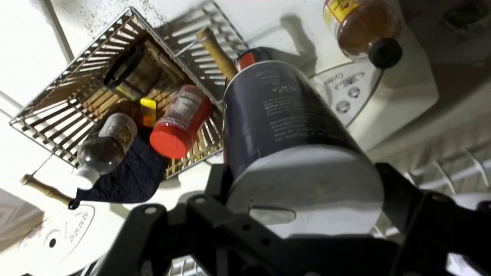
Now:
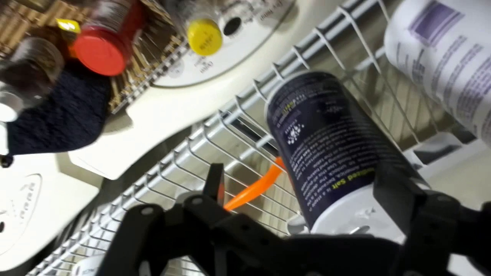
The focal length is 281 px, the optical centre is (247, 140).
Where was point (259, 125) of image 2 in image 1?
hidden
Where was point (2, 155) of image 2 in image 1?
[71, 198]
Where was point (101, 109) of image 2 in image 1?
[158, 173]
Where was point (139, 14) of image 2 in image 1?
[206, 108]
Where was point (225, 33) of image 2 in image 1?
hidden
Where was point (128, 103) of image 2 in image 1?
[180, 172]
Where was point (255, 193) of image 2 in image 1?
out of view
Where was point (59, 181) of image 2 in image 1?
[108, 218]
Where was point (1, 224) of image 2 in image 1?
[53, 240]
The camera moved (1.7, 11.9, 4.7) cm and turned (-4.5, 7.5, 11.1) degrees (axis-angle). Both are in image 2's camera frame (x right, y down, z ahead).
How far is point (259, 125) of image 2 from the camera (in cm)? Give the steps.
Match in image 1: hidden, so can't triangulate
Depth ~ 30.3 cm
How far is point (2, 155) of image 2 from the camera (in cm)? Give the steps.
Match in image 1: (71, 198)
Lens distortion: small
Corrected for the turn = (71, 198) rotated by (4.5, -7.5, -11.1) degrees = (33, 219)
Disparity in y = 219 - 155 = 64 px
Pixels from centre = 219 - 140 = 79 px
Depth = (focal length * move down - pixels from centre * move ahead) / disparity = (281 * 11.9 - 79 * 4.7) / 64 = (3343.9 - 371.3) / 64 = 2972.6 / 64 = 46.4 cm
